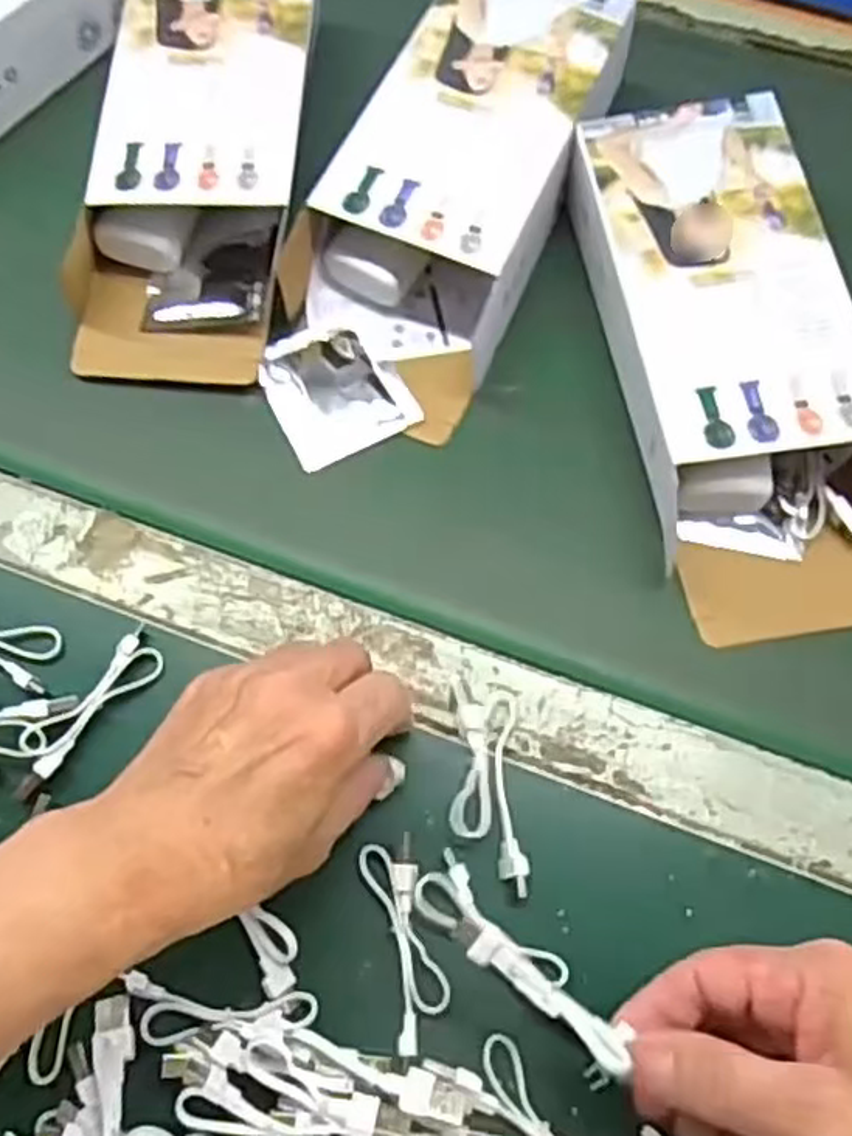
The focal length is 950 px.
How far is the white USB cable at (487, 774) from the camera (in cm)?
37.9
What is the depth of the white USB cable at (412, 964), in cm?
35.3
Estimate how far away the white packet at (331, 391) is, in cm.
46.3
